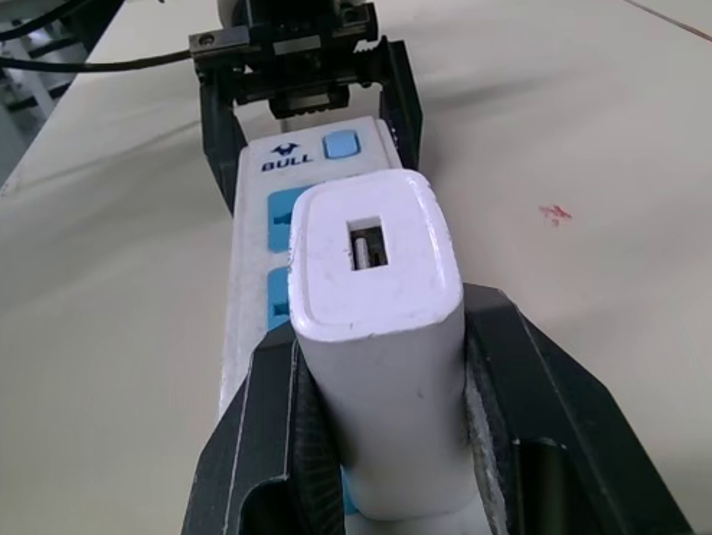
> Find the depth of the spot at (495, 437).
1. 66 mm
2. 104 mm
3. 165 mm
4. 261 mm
1
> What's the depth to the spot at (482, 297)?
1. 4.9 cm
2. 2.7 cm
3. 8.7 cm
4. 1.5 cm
3
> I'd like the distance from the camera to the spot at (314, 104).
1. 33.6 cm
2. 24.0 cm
2
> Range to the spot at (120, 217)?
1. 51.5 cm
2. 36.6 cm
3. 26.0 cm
3
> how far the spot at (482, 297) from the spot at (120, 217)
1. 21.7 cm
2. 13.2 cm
1
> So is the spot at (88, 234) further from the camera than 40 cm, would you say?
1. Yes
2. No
2
